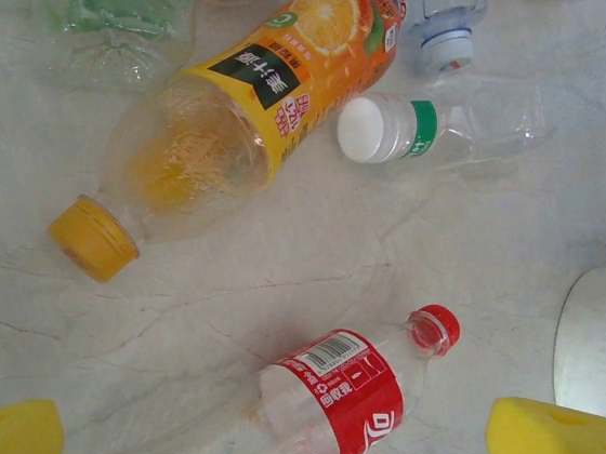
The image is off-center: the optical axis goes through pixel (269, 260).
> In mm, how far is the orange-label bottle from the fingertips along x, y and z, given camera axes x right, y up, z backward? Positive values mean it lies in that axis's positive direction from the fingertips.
(23, 131, -101)
